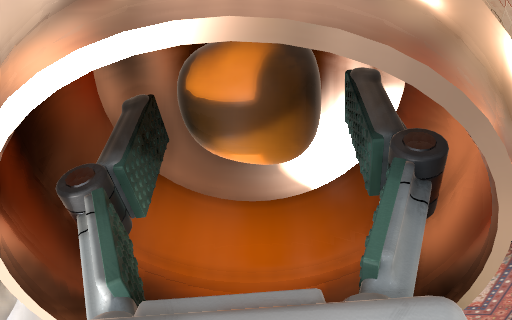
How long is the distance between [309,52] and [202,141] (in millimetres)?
58

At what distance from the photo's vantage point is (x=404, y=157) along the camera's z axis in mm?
106

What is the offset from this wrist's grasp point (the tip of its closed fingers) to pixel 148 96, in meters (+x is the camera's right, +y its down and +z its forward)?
(-0.043, -0.009, 0.001)

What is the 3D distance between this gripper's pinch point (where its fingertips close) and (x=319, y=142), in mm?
63

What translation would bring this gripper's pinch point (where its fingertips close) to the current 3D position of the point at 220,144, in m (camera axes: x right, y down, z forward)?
(-0.013, 0.011, -0.001)

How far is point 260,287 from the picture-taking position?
192mm

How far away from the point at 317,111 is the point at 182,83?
0.194 feet

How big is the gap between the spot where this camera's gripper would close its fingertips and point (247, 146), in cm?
1.3

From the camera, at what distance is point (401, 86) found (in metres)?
0.176

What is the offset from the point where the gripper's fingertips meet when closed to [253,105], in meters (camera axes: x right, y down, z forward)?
(0.001, -0.003, -0.012)

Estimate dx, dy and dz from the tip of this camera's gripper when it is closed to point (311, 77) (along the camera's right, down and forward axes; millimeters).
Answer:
(24, -16, -5)

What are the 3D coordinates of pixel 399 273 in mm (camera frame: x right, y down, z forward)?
(32, 25, 85)

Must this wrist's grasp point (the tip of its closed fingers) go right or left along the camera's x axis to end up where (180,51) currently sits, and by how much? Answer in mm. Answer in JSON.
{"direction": "left", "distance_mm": 35}

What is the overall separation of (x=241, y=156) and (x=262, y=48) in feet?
0.148

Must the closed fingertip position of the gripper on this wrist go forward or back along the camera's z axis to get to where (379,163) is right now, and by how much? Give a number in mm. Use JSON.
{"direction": "back", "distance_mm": 38}

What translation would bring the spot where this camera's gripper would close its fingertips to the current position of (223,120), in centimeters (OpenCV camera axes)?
(-1.1, 0.2, -0.8)

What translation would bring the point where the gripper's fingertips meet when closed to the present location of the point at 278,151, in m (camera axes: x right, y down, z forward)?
(0.012, 0.014, 0.003)

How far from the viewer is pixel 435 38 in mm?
70

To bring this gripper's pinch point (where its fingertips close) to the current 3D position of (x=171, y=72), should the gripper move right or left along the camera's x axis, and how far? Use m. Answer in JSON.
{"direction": "left", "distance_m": 0.040}

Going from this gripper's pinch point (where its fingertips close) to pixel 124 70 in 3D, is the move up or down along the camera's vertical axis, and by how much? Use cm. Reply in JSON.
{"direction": "up", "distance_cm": 2.4}
